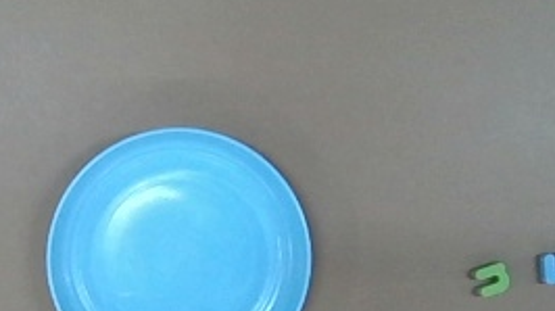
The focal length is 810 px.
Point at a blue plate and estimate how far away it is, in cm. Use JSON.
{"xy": [180, 261], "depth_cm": 62.9}
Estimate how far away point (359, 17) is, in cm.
62.0
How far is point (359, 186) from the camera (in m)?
0.630
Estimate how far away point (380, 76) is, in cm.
62.4
